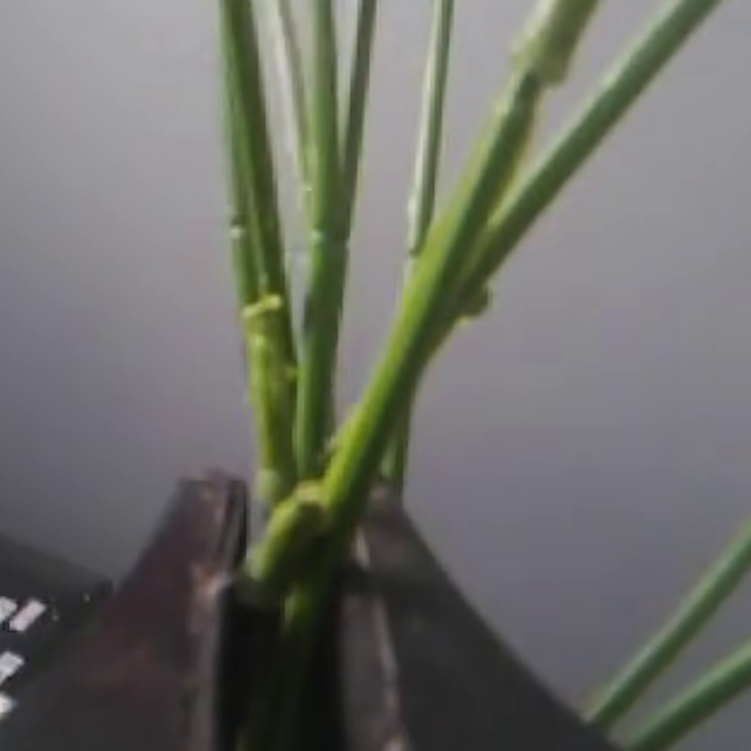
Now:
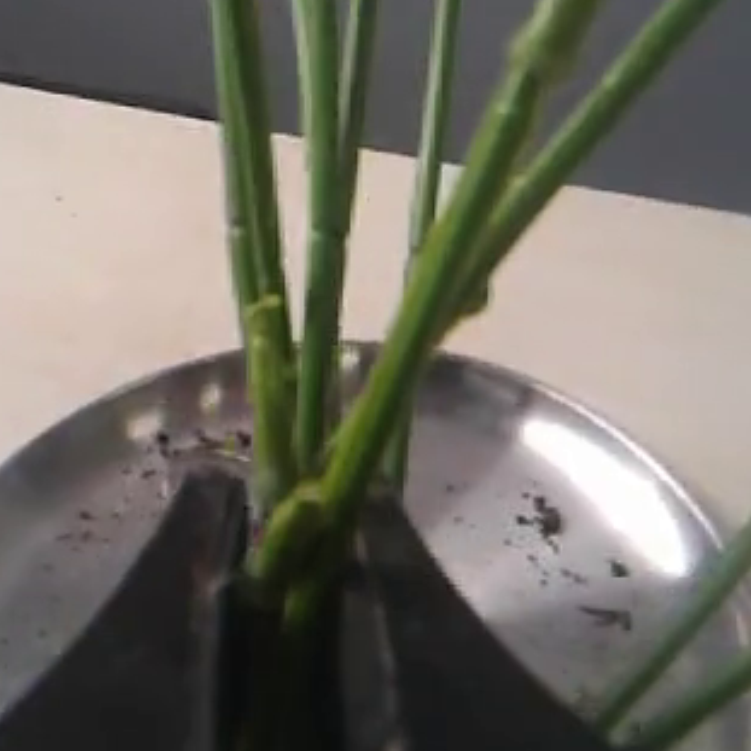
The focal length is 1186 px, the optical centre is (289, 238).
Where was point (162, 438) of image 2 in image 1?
out of view
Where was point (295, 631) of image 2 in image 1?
on the gripper
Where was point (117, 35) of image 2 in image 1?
[42, 487]
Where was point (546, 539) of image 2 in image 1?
out of view
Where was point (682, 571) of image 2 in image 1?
out of view
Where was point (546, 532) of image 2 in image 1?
out of view
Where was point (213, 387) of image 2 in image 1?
out of view
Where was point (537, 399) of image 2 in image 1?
out of view
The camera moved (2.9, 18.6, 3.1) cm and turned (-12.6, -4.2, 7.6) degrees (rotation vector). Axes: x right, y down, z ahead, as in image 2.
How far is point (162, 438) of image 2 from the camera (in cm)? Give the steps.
Same point in image 1: out of view, so can't triangulate
Estimated depth ≈ 44.2 cm
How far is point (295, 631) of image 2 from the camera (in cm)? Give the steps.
Same point in image 1: it moves with the camera, so can't triangulate
Estimated depth ≈ 9.7 cm
